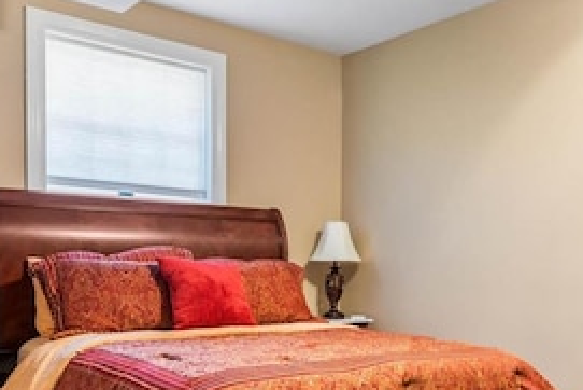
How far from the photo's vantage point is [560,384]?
327cm

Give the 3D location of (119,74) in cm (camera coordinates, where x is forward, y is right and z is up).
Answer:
(428, -94, 66)

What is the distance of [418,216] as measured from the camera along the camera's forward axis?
13.9 ft

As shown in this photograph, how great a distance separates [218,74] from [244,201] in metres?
0.80

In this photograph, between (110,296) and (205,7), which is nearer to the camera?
(110,296)

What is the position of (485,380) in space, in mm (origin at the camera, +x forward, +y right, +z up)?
(2366, 709, -676)

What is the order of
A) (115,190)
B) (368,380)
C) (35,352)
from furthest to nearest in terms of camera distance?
(115,190), (35,352), (368,380)

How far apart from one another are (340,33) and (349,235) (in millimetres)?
1308

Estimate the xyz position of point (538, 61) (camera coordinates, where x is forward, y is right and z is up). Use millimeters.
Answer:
(3547, 1312, 704)

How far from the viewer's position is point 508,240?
3.62 meters

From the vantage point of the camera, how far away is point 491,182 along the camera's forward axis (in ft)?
12.3

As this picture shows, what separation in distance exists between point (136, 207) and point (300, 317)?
111 cm

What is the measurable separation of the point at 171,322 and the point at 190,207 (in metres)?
0.98

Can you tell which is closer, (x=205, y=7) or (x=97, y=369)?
(x=97, y=369)

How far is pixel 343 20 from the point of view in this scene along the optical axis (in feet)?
14.2

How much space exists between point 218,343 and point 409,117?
216cm

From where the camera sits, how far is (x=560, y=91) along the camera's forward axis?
11.2ft

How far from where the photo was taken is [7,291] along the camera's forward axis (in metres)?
3.62

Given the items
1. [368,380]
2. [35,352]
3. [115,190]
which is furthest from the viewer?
[115,190]

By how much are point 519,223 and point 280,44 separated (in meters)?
2.10

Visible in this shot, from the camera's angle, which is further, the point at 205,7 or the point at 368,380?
the point at 205,7

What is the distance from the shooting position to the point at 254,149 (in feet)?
15.2

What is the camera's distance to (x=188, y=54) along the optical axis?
442 centimetres
